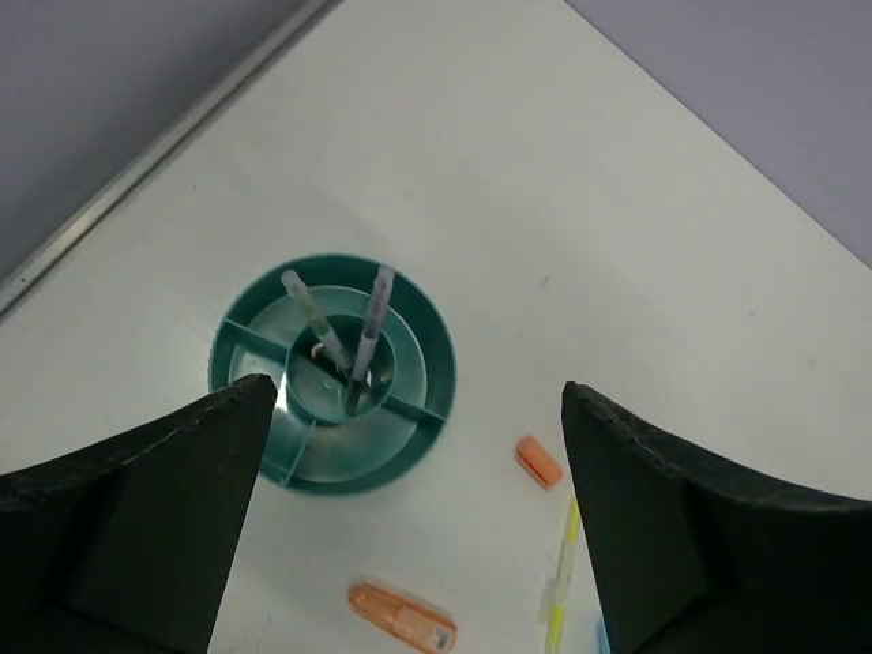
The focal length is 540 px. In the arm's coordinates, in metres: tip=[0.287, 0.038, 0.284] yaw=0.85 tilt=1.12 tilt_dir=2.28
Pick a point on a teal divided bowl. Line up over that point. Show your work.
Teal divided bowl: pixel (334, 443)
Going straight down, the gripper lands at: (330, 428)
Gap right in the picture: about 0.004 m
Gap up in the picture: about -0.012 m
Picture right, in the arm's axes = (cos(yaw), sin(yaw)) = (cos(0.85), sin(0.85)) = (0.660, 0.751)
Picture up, in the arm's axes = (-sin(yaw), cos(yaw)) = (-0.751, 0.660)
Move = gap right * picture right + gap up * picture up = 0.004 * (0.660, 0.751) + (-0.012) * (-0.751, 0.660) = (0.012, -0.005) m
Target = tip + move = (0.287, 0.038) + (0.012, -0.005) = (0.299, 0.033) m
Distance to move = sqrt(0.012^2 + (-0.005)^2) = 0.013 m
Lined up to begin with (within 0.02 m)? 0.013 < 0.02, so yes
